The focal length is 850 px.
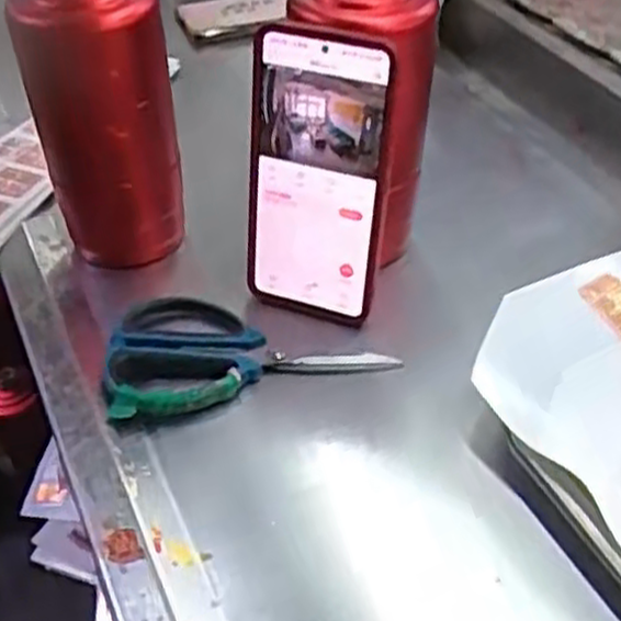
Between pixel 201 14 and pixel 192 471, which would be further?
pixel 201 14

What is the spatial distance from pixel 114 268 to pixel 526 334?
27.9cm

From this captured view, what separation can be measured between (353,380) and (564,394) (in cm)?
11.7

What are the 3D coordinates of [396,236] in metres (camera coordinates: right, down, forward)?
(0.057, -0.049, 0.560)

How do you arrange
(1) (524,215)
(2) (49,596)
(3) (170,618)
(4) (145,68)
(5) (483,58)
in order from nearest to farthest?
(3) (170,618)
(4) (145,68)
(1) (524,215)
(5) (483,58)
(2) (49,596)

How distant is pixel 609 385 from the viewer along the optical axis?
45.6 cm

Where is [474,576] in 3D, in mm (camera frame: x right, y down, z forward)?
(77, 125, 395)

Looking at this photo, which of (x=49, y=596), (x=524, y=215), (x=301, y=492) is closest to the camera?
(x=301, y=492)

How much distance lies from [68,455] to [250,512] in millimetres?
100

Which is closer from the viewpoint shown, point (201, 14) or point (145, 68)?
point (145, 68)

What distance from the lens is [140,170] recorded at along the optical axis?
52.6cm

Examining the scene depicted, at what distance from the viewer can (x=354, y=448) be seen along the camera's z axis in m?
0.452

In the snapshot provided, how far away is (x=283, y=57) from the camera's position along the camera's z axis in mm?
467

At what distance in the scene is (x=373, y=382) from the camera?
0.487 metres

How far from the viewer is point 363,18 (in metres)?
0.465

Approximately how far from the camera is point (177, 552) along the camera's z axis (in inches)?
15.99

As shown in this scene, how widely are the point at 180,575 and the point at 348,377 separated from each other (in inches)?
5.97

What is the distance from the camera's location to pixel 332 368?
1.618 feet

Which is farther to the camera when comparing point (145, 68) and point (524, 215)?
point (524, 215)

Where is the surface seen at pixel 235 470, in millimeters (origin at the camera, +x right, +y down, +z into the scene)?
(-39, 83, 443)

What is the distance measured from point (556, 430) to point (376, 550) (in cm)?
11.4

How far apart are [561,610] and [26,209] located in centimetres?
43.7

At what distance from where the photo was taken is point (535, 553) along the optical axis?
400mm
